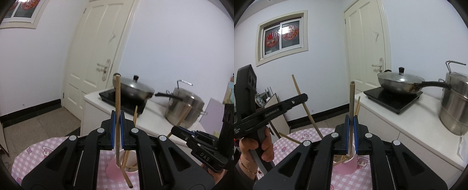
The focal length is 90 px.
Q: From where this photo was taken, how far away is the white counter at pixel (417, 114)? Use a full sentence.
A: The distance from the camera to the white counter at pixel (417, 114) is 35.6 centimeters.
Q: From where this photo was taken, how far away is the black induction hob at pixel (393, 98)? Use a full sentence.
A: The distance from the camera to the black induction hob at pixel (393, 98) is 46.1 centimeters.
Q: From where this photo was taken, how far away is the white door at pixel (365, 43)? Use a full sentence.
A: The distance from the camera to the white door at pixel (365, 43) is 102.9 centimeters.
